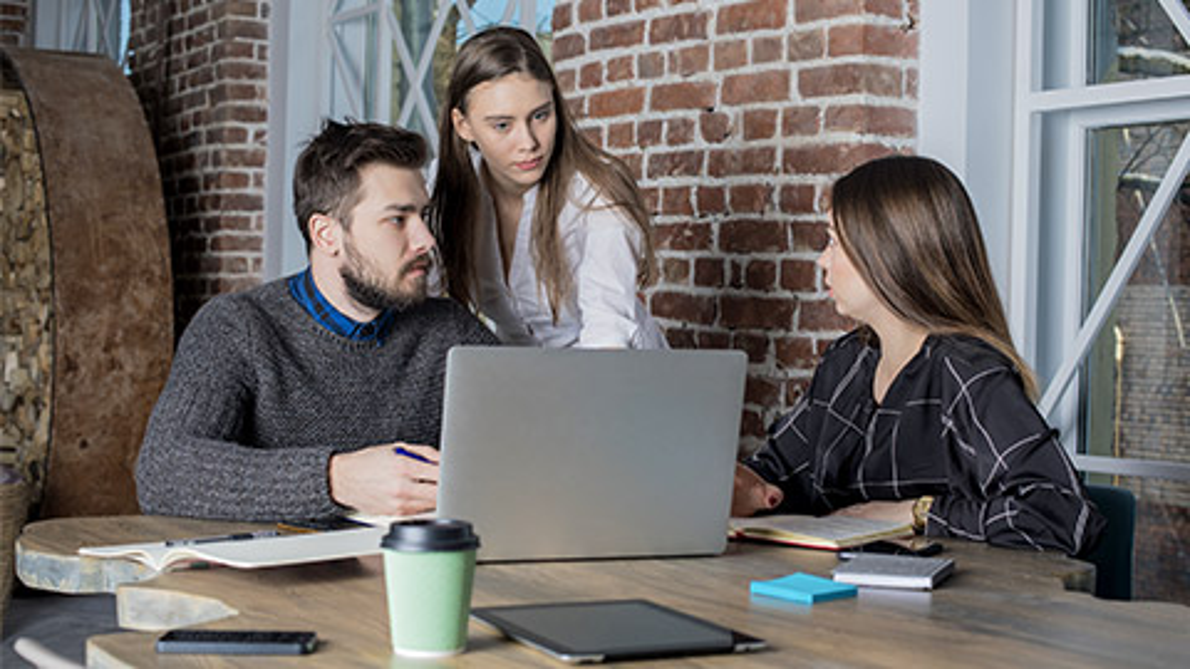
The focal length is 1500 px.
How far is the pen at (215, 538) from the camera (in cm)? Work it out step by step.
Edge pixels: (164, 544), (279, 533)
Physical size across the line of sight: about 14.6 cm
Size in the image = sqrt((279 - 164)^2 + (544 - 533)^2) = 116 px
Distance = focal length * physical size / size in the image = 1500 * 14.6 / 116 = 188.8 cm
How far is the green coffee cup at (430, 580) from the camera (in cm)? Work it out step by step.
Edge pixels: (430, 519), (430, 659)
Physical size across the line of sight: about 12.3 cm
Size in the image = 659 - 519 = 140 px
Distance = focal length * physical size / size in the image = 1500 * 12.3 / 140 = 131.8 cm
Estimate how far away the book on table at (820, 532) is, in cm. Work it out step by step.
Edge pixels: (728, 530), (912, 535)
Physical size across the line of sight: about 25.0 cm
Size in the image = sqrt((912 - 728)^2 + (535 - 530)^2) = 184 px
Distance = focal length * physical size / size in the image = 1500 * 25.0 / 184 = 203.8 cm
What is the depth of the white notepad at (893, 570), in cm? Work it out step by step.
Edge pixels: (833, 569), (952, 574)
Physical size across the line of sight: about 13.7 cm
Size in the image = sqrt((952 - 833)^2 + (574 - 569)^2) = 119 px
Distance = focal length * physical size / size in the image = 1500 * 13.7 / 119 = 172.7 cm
